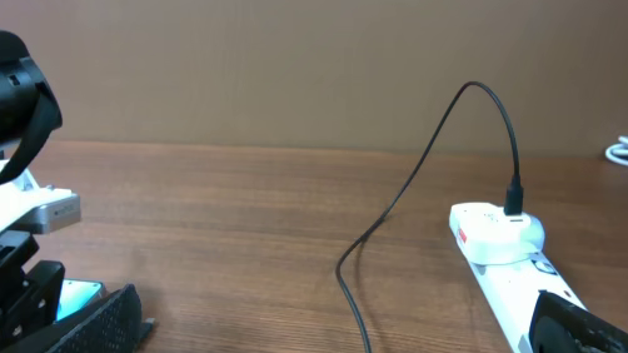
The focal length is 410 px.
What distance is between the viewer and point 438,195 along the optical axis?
0.500m

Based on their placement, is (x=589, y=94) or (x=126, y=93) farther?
(x=126, y=93)

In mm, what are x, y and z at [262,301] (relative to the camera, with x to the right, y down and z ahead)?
(-44, 107, 355)

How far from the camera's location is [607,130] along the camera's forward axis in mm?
561

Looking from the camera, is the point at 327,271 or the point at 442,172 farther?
the point at 442,172

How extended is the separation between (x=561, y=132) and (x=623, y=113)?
8.4 centimetres

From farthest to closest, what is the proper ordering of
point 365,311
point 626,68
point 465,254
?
point 626,68, point 465,254, point 365,311

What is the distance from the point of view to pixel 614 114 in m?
0.549

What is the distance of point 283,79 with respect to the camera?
24.19 inches

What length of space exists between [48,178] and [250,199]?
12.30 inches

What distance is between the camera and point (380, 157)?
61.2 cm

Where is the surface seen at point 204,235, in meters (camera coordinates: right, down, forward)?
(-0.117, 0.064, 0.447)

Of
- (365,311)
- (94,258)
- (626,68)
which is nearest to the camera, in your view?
(365,311)

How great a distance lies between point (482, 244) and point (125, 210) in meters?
0.404

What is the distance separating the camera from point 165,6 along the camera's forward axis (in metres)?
0.595

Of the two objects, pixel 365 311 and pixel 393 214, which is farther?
pixel 393 214

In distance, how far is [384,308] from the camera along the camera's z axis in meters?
0.339

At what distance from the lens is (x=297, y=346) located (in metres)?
0.312

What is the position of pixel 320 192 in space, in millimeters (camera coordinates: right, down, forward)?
(10, 20, 520)

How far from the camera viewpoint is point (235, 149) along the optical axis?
661mm

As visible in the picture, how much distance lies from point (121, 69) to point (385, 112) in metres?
0.423

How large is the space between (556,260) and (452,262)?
10.0 cm

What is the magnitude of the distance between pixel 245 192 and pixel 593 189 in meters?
0.443
